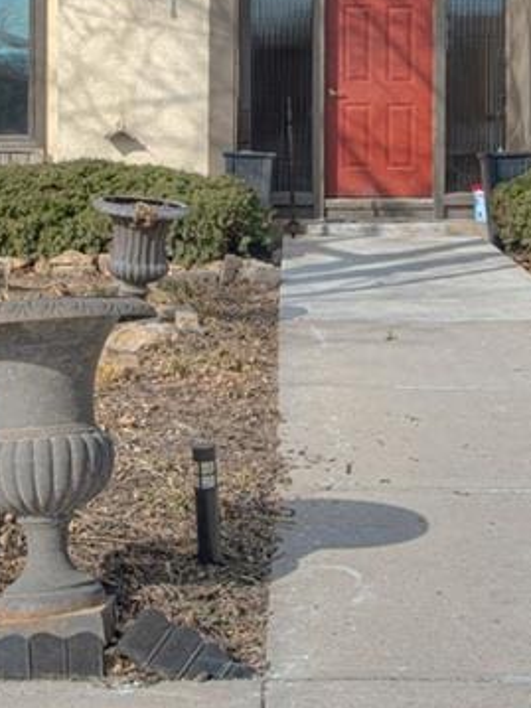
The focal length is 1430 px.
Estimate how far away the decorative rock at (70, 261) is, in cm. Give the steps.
Endpoints: (49, 259), (96, 262)
Real size ≈ 35.2 cm
Size in the image = sqrt((96 - 49)^2 + (262 - 259)^2) = 47 px
Distance = focal length * real size / size in the image = 1430 * 35.2 / 47 = 1071.0 cm
